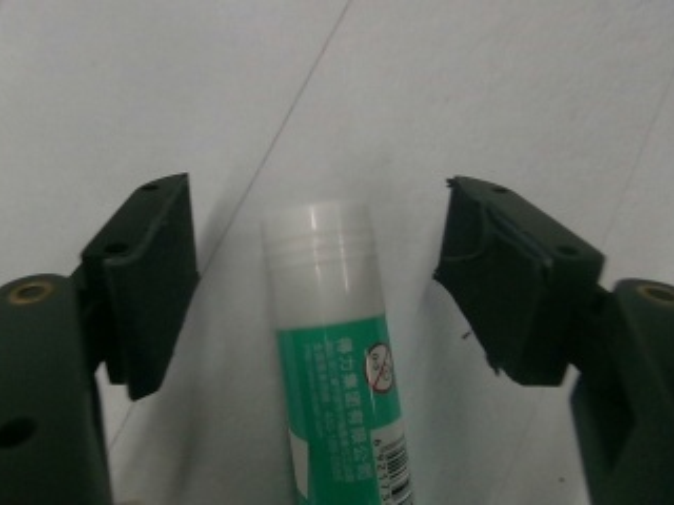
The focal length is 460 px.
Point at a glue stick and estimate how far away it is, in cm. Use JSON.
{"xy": [338, 348], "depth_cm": 9.1}
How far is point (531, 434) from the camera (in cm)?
11.6
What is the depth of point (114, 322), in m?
0.078
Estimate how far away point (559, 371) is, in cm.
8.2
